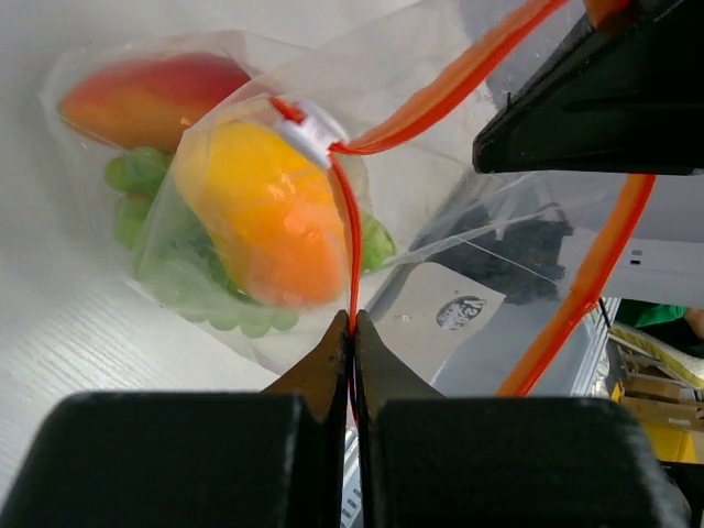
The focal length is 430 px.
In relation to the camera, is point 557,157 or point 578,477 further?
point 557,157

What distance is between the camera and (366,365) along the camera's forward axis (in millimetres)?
96

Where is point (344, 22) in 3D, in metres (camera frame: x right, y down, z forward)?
(-0.007, -0.248, 0.434)

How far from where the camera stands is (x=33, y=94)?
0.26m

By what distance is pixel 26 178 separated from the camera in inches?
10.29

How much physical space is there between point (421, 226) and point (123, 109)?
13.25 inches

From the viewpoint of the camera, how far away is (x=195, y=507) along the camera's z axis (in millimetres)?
29

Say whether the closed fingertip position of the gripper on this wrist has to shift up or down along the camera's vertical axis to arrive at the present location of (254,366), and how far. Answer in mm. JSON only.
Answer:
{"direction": "down", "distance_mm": 69}

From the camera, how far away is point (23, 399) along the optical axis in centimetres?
26.2

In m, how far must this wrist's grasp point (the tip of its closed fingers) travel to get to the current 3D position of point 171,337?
0.22

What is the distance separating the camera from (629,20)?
135 millimetres

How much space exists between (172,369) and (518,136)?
0.937 feet

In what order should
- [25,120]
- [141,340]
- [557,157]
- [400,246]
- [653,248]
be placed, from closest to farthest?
[557,157] < [25,120] < [141,340] < [653,248] < [400,246]

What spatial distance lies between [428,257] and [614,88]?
36.9 centimetres

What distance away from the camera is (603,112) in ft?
0.49

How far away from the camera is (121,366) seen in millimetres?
299

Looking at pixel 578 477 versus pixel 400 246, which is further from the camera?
pixel 400 246

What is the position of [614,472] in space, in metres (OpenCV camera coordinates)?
(0.019, 0.015, 0.030)

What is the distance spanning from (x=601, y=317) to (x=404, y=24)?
30.55 inches

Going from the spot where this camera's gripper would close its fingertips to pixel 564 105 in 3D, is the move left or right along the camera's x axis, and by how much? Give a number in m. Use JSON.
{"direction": "right", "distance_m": 0.077}

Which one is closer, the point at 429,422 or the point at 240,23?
the point at 429,422

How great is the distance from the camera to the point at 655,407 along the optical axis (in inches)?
144.47

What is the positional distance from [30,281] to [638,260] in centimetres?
48.4

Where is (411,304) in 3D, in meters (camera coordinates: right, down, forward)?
(0.067, 0.043, 0.483)

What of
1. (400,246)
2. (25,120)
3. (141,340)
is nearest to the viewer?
(25,120)

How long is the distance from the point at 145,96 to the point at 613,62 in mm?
255

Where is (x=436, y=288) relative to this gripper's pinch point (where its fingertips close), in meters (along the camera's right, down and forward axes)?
(0.100, 0.009, 0.353)
